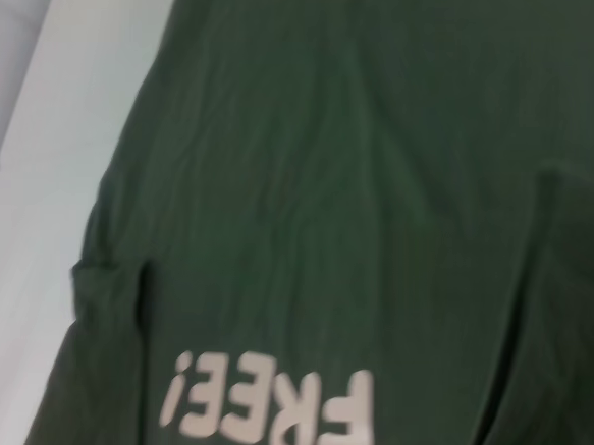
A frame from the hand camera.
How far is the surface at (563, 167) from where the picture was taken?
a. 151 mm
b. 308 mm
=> b
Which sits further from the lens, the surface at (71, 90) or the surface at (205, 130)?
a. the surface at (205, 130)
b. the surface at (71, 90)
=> b
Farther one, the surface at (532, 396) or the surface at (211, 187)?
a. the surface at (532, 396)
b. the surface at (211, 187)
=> b
